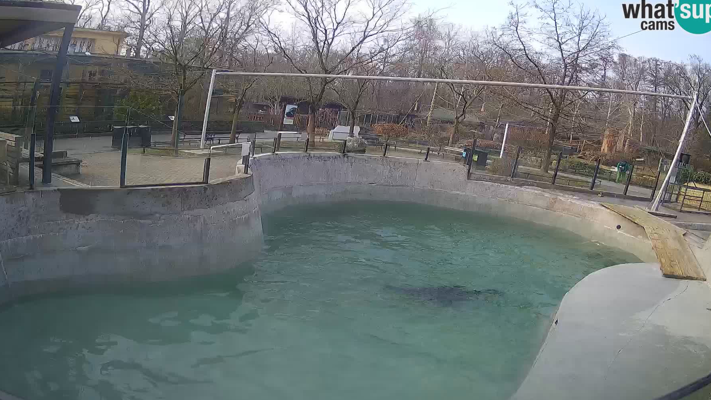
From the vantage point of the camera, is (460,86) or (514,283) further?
(460,86)

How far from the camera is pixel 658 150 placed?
3319cm

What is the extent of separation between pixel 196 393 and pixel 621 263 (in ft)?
44.2

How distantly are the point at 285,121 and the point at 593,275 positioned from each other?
21.0 meters

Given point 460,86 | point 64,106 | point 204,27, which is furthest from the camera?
point 460,86

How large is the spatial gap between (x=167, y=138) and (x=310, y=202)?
8190mm

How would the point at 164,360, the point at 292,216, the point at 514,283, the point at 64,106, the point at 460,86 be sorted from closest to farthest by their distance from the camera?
the point at 164,360
the point at 64,106
the point at 514,283
the point at 292,216
the point at 460,86

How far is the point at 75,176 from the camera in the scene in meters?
10.5

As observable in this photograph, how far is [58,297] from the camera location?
31.0 ft

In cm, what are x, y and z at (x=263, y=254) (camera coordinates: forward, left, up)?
(1360, 229, -134)

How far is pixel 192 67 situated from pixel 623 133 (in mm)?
31768

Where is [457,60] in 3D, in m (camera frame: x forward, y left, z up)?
(50.96, -9.39, 12.87)

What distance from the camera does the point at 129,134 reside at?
420 inches

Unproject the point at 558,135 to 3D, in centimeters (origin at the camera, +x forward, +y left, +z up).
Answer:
(3496, -1276, 408)

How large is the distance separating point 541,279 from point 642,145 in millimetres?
26778

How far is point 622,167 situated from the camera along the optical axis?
2729 cm

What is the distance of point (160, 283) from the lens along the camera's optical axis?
10.8m

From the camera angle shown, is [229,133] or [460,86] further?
[460,86]

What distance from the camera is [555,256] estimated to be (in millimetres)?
16731

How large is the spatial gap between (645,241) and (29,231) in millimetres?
16378

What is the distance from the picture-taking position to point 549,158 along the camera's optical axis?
2555 centimetres

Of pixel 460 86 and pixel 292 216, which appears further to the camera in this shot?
pixel 460 86

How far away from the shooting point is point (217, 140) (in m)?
22.3
